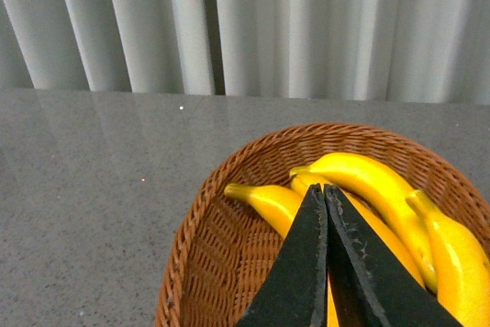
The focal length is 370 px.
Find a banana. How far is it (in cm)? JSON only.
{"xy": [468, 292], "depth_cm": 23.7}
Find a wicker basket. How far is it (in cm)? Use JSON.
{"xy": [226, 248], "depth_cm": 32.4}
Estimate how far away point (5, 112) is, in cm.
59.1
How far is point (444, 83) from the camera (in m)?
0.611
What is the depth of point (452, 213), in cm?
33.0
